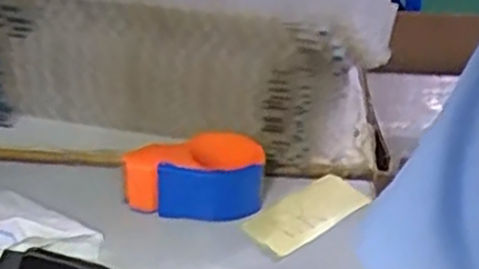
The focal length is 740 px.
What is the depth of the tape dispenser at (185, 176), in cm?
76.4
